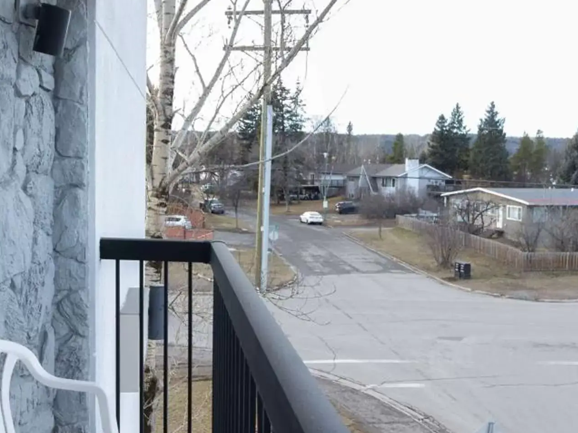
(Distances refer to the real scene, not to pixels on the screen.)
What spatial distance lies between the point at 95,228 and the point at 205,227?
6821 millimetres

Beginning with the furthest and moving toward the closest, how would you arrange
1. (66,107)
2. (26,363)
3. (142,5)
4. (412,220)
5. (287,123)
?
(412,220), (287,123), (142,5), (66,107), (26,363)

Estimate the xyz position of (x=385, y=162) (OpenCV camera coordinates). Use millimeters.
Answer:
(6158, -3539, 46235)

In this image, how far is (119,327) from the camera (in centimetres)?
311

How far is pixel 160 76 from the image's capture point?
6.15 m

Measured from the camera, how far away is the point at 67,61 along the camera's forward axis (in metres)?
2.71

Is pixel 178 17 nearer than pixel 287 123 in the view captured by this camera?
Yes

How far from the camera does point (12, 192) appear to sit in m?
2.33

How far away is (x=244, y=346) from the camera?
58.8 inches

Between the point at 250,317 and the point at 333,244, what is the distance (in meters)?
24.7

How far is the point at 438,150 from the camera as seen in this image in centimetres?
4018

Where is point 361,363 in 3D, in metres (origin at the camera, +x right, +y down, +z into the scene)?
(1.26, 2.60, 12.78)

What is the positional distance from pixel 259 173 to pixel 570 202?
15.9 metres

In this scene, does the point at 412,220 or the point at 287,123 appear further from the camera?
the point at 412,220

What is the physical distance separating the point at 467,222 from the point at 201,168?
18.3 m

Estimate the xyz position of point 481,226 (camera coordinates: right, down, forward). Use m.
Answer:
(6.72, 0.35, 25.33)

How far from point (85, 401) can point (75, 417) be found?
0.07 m

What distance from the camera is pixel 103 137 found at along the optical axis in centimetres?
302

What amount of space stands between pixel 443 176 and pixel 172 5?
112ft

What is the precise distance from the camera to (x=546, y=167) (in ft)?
125

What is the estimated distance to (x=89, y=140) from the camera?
108 inches

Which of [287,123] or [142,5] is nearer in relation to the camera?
[142,5]

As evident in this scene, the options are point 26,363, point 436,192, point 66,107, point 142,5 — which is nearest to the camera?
point 26,363
